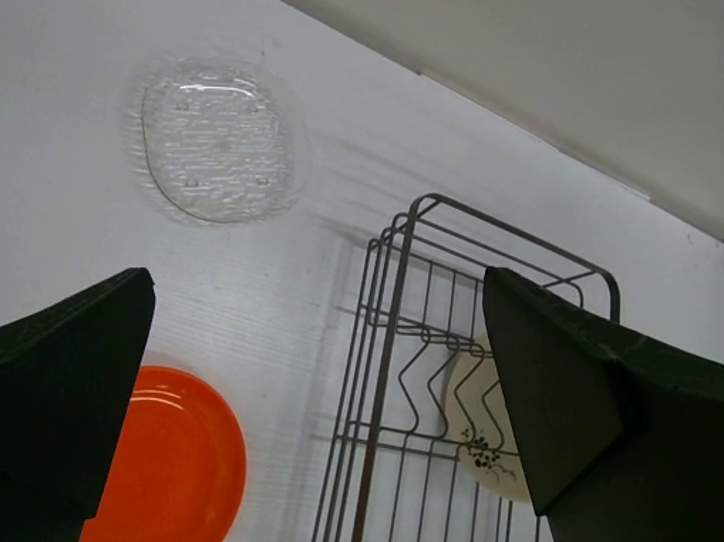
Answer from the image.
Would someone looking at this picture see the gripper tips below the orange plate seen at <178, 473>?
No
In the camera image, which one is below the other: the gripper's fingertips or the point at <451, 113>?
The gripper's fingertips
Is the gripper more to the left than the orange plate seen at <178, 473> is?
No
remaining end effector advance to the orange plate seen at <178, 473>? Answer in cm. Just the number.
2.8
